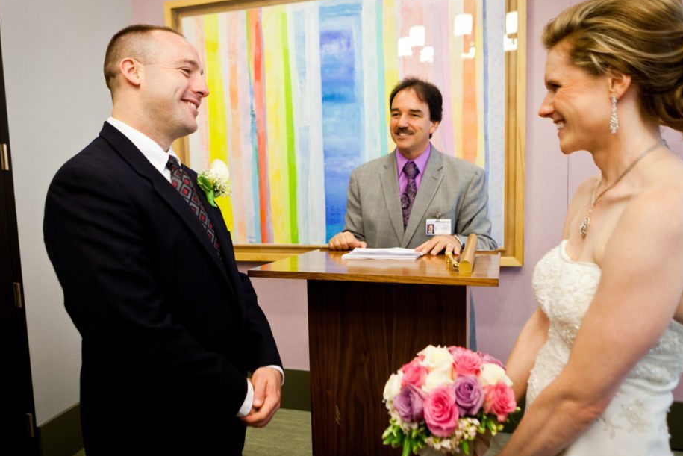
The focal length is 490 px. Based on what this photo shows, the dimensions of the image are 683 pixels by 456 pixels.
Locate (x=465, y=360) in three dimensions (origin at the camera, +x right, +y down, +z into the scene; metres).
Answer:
(0.30, 0.32, 1.17)

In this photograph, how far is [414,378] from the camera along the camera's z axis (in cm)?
114

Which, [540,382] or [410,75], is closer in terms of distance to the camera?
[540,382]

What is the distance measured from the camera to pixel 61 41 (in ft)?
10.5

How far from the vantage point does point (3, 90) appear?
9.01ft

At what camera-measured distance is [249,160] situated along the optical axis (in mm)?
3742

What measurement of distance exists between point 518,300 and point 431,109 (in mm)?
1411

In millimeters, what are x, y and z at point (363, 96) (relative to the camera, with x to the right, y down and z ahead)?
(154, -934, 3449)

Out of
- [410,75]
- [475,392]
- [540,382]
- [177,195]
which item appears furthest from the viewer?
[410,75]

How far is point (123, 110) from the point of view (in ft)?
5.79

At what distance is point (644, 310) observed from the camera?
106 centimetres

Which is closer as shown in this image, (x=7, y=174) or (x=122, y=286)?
(x=122, y=286)

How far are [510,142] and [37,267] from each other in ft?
10.2

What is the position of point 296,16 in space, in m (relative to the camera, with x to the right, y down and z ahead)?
(-0.33, -1.54, 3.53)

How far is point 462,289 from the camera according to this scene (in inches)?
79.4

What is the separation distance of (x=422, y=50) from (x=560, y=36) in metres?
2.09

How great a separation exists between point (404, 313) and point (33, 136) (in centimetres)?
251

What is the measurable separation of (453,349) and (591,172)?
91.5 inches

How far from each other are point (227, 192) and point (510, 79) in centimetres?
207

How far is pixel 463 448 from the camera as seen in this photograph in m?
1.10

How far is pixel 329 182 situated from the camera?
142 inches

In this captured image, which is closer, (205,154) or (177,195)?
(177,195)

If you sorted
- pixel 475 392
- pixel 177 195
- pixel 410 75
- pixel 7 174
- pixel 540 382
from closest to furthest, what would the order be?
1. pixel 475 392
2. pixel 540 382
3. pixel 177 195
4. pixel 7 174
5. pixel 410 75
